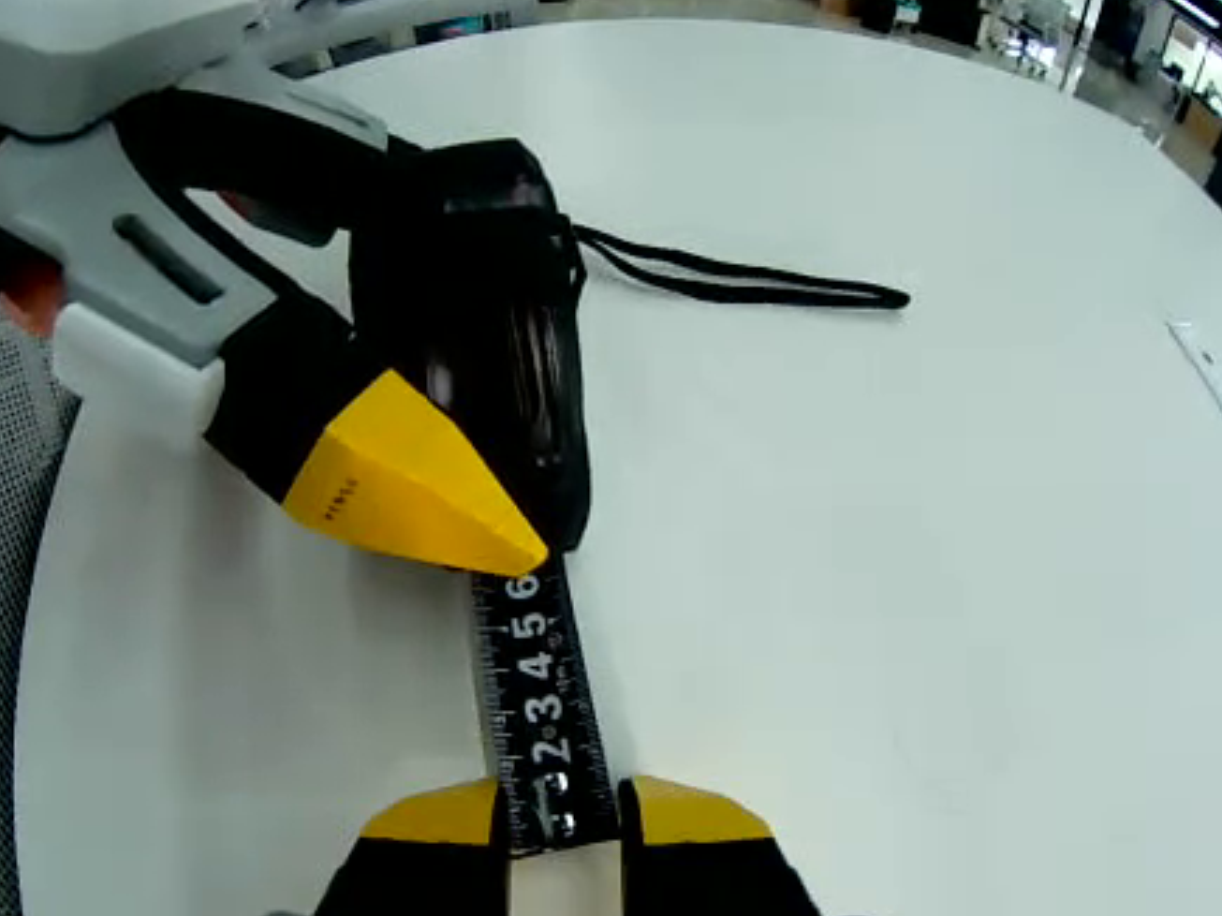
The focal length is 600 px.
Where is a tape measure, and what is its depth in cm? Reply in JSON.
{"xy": [540, 723], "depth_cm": 11.8}
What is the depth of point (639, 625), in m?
0.143
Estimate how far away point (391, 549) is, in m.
0.104
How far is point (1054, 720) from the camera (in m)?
0.119
